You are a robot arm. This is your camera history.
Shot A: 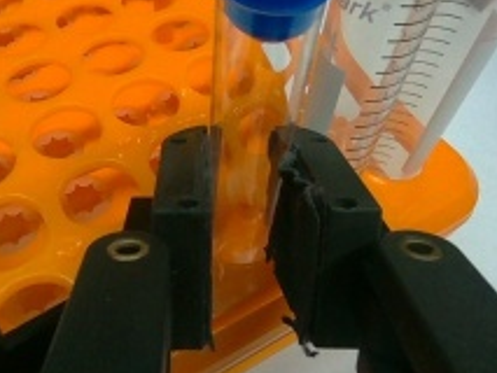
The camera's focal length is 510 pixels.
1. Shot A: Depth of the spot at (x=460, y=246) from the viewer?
0.17 metres
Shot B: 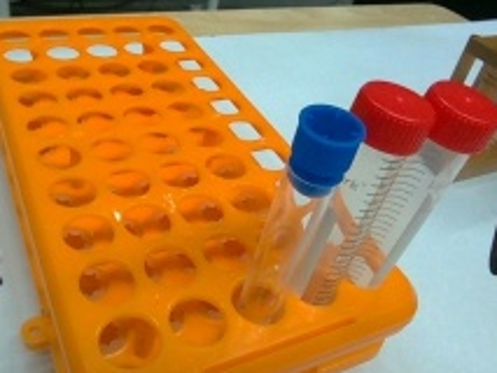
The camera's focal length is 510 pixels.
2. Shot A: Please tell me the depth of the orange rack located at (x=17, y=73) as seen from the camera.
0.14 metres
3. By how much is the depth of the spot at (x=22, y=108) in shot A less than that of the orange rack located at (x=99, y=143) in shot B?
0.09 metres
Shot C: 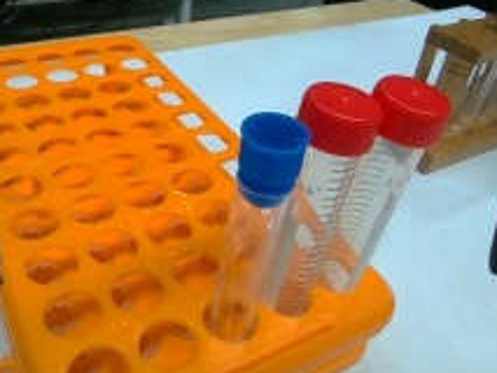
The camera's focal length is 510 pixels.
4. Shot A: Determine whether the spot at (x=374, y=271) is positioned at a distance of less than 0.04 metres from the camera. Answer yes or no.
no
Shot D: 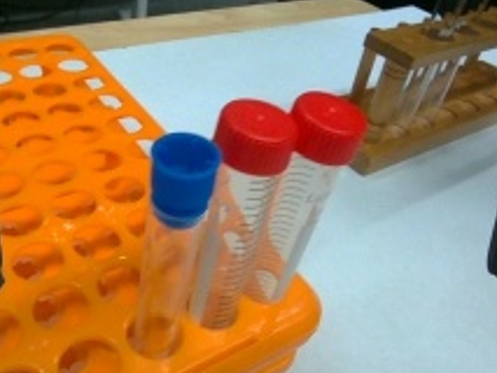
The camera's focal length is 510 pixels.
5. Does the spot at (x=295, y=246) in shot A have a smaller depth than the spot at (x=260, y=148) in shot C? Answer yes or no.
yes
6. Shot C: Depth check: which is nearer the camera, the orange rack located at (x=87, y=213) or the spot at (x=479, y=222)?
the orange rack located at (x=87, y=213)
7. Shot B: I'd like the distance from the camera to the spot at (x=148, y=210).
0.19 metres
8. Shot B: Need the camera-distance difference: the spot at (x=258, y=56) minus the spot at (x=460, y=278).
0.15 metres
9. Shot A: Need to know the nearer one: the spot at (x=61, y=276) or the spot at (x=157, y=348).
the spot at (x=157, y=348)
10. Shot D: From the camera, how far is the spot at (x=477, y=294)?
0.28 metres
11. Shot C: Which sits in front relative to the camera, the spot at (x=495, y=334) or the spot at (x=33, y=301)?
the spot at (x=33, y=301)
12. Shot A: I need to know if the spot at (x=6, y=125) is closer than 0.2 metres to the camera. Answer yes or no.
yes
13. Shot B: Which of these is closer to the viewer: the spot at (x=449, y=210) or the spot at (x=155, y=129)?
the spot at (x=155, y=129)
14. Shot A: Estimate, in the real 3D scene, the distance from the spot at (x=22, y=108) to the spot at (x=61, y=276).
0.06 metres
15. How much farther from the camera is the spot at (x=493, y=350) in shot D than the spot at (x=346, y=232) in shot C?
0.08 metres
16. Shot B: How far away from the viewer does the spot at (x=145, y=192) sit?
0.20 metres
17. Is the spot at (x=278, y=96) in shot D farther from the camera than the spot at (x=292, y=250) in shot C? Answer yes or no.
yes
